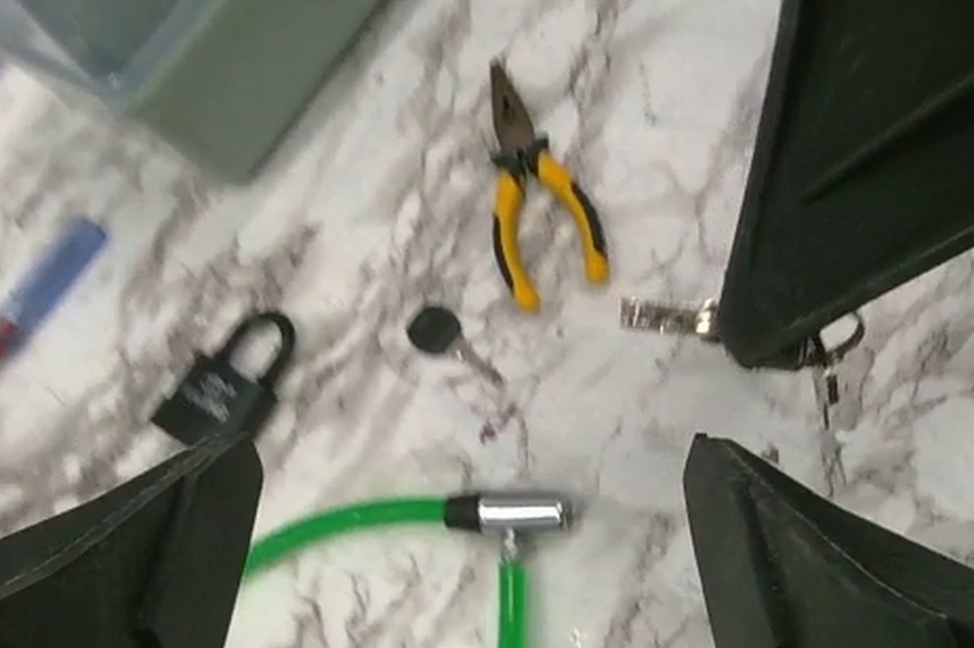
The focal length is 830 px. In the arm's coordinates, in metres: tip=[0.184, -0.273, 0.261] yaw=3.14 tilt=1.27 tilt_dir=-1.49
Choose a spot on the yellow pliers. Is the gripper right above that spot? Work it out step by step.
Yellow pliers: pixel (522, 156)
Spot straight below the gripper: (632, 593)
Offset right in the image ≈ -0.044 m
Offset up in the image ≈ 0.232 m
Image right, in the arm's axes = (cos(yaw), sin(yaw)) = (cos(3.14), sin(3.14)) = (-1.000, 0.002)
Image up, in the arm's axes = (-sin(yaw), cos(yaw)) = (-0.002, -1.000)
Move = offset right × image right + offset up × image up = -0.044 × (-1.000, 0.002) + 0.232 × (-0.002, -1.000) = (0.044, -0.232) m
Goal = tip + move = (0.184, -0.273) + (0.044, -0.232) = (0.228, -0.505) m
Length of the move = √(0.044² + (-0.232)²) = 0.236 m
Lined up (within 0.02 m)? 0.236 ≥ 0.02, so no
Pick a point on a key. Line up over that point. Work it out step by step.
Key: pixel (432, 331)
Spot straight below the gripper: (632, 593)
Offset right in the image ≈ -0.097 m
Offset up in the image ≈ 0.137 m
Image right, in the arm's axes = (cos(yaw), sin(yaw)) = (cos(3.14), sin(3.14)) = (-1.000, 0.002)
Image up, in the arm's axes = (-sin(yaw), cos(yaw)) = (-0.002, -1.000)
Move = offset right × image right + offset up × image up = -0.097 × (-1.000, 0.002) + 0.137 × (-0.002, -1.000) = (0.097, -0.137) m
Goal = tip + move = (0.184, -0.273) + (0.097, -0.137) = (0.281, -0.410) m
Length of the move = √(0.097² + (-0.137)²) = 0.168 m
Lined up before moving (within 0.02 m)? 0.168 ≥ 0.02, so no
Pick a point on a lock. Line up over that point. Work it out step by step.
Lock: pixel (217, 402)
Spot straight below the gripper: (632, 593)
Offset right in the image ≈ -0.209 m
Offset up in the image ≈ 0.100 m
Image right, in the arm's axes = (cos(yaw), sin(yaw)) = (cos(3.14), sin(3.14)) = (-1.000, 0.002)
Image up, in the arm's axes = (-sin(yaw), cos(yaw)) = (-0.002, -1.000)
Move = offset right × image right + offset up × image up = -0.209 × (-1.000, 0.002) + 0.100 × (-0.002, -1.000) = (0.209, -0.100) m
Goal = tip + move = (0.184, -0.273) + (0.209, -0.100) = (0.393, -0.373) m
Length of the move = √(0.209² + (-0.100)²) = 0.232 m
Lined up before moving (within 0.02 m)? 0.232 ≥ 0.02, so no
